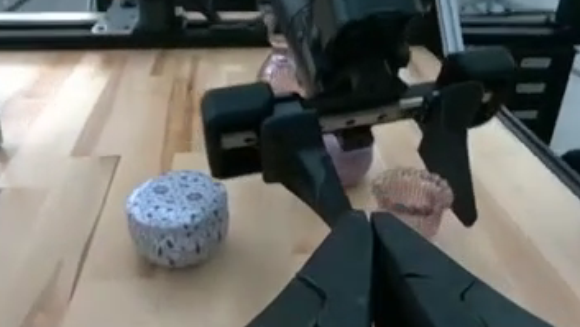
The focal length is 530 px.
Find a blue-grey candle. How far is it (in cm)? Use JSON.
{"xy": [181, 217], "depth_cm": 32.4}
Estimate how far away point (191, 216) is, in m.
0.327
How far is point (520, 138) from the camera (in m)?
0.551
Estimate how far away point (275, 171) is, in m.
0.307
